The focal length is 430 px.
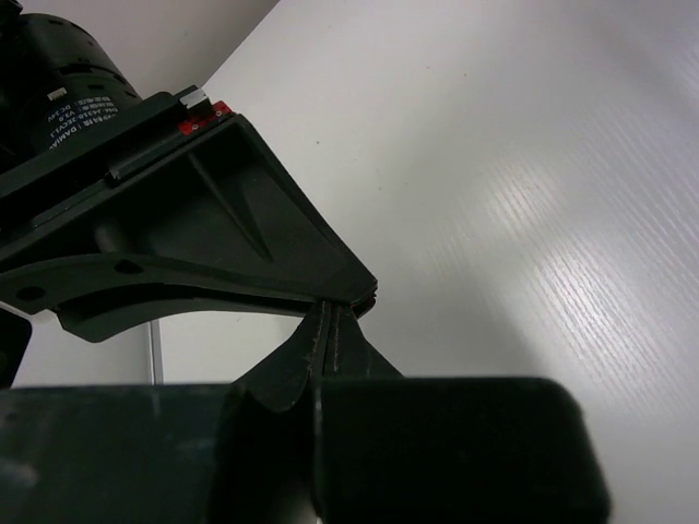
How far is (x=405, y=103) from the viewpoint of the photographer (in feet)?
1.278

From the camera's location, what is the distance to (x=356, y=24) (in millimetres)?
459

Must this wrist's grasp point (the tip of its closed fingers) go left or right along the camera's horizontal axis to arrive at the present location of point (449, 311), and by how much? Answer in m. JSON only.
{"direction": "right", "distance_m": 0.077}

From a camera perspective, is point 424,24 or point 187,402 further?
point 424,24

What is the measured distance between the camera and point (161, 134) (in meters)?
0.152

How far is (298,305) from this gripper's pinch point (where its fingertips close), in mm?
14

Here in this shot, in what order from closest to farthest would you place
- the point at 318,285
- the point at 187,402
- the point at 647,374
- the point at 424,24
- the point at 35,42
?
the point at 187,402
the point at 318,285
the point at 35,42
the point at 647,374
the point at 424,24

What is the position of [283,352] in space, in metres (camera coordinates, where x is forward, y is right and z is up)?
(0.099, -0.016, -0.021)

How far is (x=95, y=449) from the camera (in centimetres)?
3.1

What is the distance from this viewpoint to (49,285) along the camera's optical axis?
0.460 ft

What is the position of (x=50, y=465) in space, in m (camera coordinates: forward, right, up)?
(0.030, -0.022, -0.015)

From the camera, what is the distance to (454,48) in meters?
0.371

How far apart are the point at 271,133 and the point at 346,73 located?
11.5 cm

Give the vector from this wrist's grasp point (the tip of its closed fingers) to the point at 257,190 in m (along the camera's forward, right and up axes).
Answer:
(0.006, -0.028, 0.045)

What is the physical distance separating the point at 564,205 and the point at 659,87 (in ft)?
0.295

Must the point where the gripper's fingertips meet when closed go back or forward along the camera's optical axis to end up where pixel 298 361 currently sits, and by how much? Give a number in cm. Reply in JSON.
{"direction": "back", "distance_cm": 5.6}

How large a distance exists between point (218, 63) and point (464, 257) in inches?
22.72

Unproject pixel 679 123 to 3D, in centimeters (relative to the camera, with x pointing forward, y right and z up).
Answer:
(25.4, 19.6, 8.3)

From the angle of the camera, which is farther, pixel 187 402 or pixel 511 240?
pixel 511 240

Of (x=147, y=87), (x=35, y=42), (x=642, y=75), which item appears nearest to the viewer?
(x=35, y=42)

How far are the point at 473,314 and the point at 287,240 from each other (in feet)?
0.635

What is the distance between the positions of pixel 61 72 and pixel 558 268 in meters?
0.285

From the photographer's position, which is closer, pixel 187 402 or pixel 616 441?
pixel 187 402

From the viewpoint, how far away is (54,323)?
0.534 m

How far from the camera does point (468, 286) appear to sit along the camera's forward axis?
310mm

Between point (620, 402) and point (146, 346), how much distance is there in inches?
21.50

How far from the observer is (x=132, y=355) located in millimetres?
580
